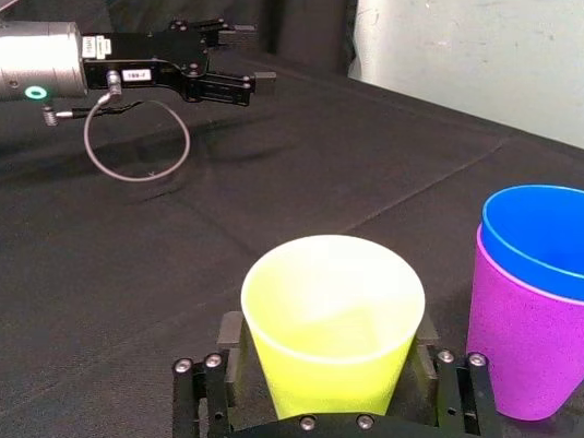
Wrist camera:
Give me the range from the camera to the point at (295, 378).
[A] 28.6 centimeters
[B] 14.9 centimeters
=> [B] 14.9 centimeters
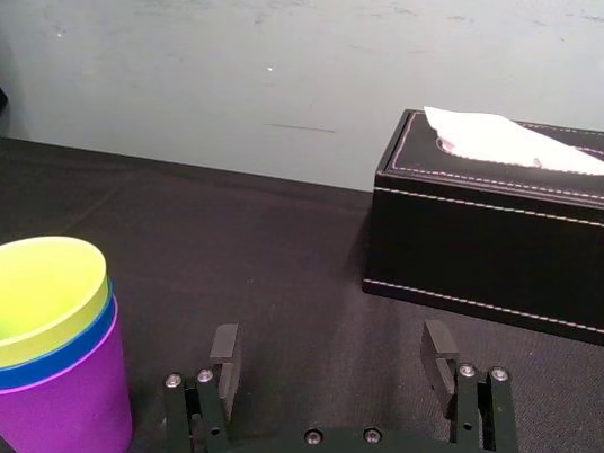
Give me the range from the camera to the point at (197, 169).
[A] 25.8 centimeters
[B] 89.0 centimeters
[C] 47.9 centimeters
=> [C] 47.9 centimeters
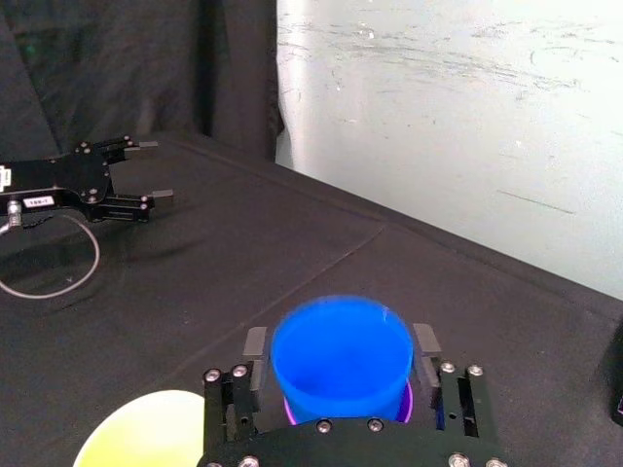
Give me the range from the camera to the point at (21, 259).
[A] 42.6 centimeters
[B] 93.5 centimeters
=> [A] 42.6 centimeters
